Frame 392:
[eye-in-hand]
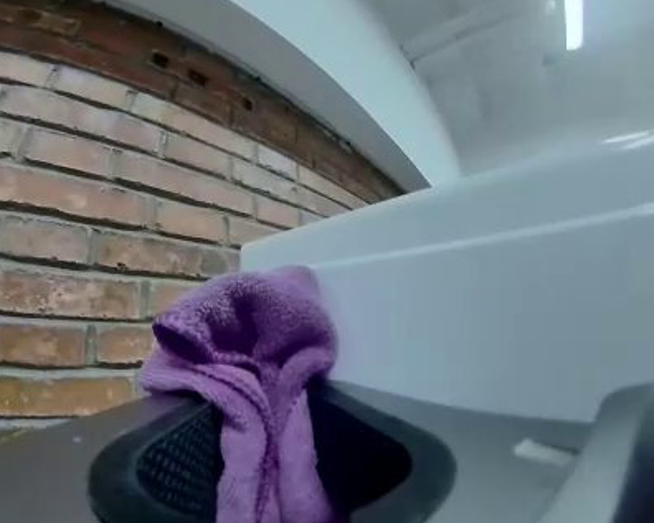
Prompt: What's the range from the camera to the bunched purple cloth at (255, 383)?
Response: Roughly 3.1 inches.

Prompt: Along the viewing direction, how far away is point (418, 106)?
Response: Roughly 52.4 inches.

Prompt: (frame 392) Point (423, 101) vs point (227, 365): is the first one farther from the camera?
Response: Yes.

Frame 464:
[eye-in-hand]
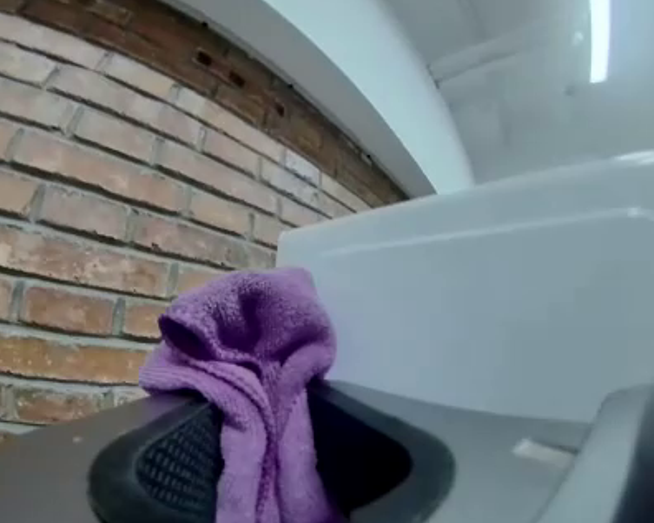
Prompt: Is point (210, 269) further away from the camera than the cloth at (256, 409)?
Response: Yes.

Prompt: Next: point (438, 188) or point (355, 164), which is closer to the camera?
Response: Point (355, 164).

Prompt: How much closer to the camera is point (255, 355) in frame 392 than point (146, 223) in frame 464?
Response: 7.1 inches.

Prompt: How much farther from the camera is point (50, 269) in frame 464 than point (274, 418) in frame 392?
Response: 3.4 inches.

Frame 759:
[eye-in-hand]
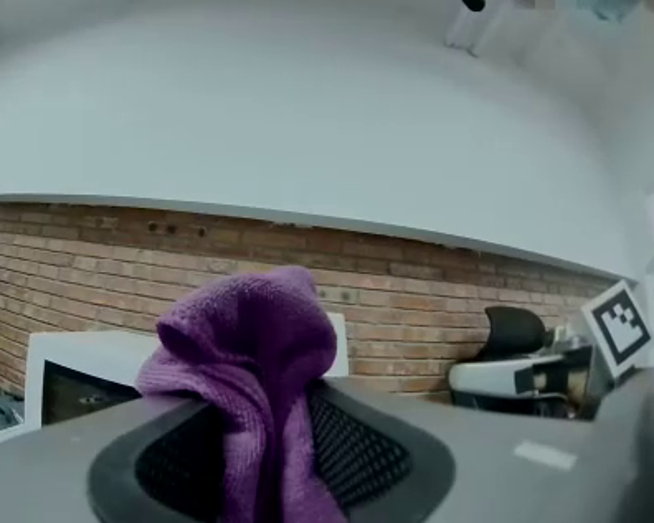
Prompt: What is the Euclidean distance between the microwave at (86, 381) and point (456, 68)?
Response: Roughly 77.9 inches.

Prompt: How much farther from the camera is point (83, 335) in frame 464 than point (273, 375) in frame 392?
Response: 4.1 inches.

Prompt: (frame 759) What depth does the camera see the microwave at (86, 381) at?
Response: Roughly 9.5 inches.

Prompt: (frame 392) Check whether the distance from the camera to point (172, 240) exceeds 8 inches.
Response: Yes.

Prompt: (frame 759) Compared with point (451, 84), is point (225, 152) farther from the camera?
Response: No.

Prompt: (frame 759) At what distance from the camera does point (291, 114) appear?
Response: Roughly 33.4 inches.

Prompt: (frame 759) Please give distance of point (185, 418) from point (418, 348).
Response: Roughly 37.7 inches.

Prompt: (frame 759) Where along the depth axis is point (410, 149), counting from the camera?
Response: Roughly 36.8 inches.

